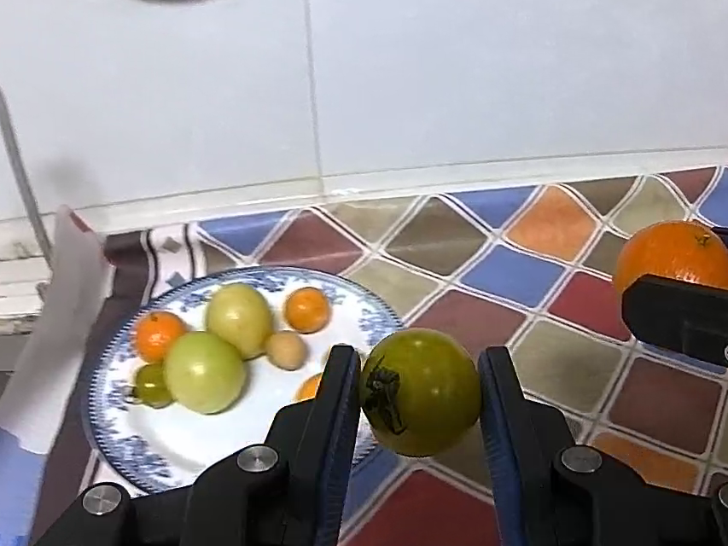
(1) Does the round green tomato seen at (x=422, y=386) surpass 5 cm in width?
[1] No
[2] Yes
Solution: 1
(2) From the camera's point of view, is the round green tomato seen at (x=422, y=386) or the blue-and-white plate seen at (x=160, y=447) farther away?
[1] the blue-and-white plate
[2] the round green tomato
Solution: 1
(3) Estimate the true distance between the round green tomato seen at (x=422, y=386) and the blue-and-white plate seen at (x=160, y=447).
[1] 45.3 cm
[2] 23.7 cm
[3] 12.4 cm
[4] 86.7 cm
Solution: 2
